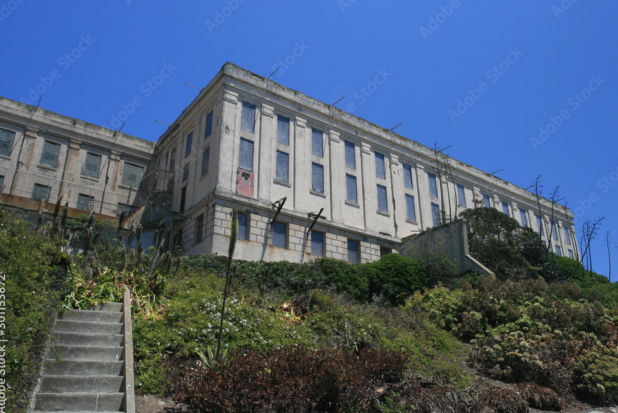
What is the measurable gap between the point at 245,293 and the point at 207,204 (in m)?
9.83

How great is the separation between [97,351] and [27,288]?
150 centimetres

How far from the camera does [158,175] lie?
2847 centimetres

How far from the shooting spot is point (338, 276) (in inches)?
730

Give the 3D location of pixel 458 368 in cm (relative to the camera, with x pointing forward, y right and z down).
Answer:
(915, 295, 320)

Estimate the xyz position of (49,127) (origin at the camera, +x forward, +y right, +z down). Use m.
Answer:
(27.21, -15.20, -4.63)

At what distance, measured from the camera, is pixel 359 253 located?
80.8ft

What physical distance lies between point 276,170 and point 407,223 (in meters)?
9.46

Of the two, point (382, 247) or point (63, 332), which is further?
point (382, 247)

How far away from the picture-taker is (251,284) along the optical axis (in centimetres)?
1427

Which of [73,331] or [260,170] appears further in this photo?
[260,170]

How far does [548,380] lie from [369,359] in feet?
13.3

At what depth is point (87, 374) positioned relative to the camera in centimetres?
665

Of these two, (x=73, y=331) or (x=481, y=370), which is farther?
(x=481, y=370)

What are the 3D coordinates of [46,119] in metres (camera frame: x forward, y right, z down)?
(27.15, -15.39, -5.11)

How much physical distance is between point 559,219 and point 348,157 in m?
27.0

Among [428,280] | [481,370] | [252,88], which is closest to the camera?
[481,370]

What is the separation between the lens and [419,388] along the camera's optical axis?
7316mm

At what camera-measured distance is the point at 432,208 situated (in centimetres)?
3055

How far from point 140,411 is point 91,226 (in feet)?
18.5

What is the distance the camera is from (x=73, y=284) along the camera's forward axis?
8211 millimetres

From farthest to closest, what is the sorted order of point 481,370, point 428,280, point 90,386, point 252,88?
point 252,88 → point 428,280 → point 481,370 → point 90,386

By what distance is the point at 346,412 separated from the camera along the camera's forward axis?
6.60m
